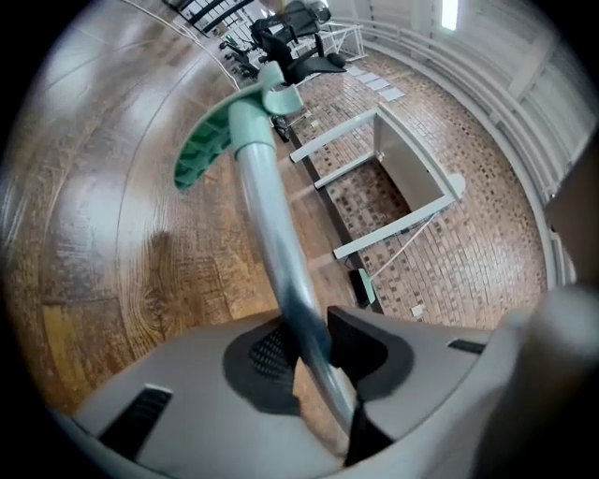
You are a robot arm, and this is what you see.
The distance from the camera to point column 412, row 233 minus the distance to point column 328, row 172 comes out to -29.9 cm.
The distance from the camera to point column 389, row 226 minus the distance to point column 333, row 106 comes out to -74.9 cm.
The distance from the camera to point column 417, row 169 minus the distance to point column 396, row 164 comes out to -24.5 cm.
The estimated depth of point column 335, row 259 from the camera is 70.0 cm.
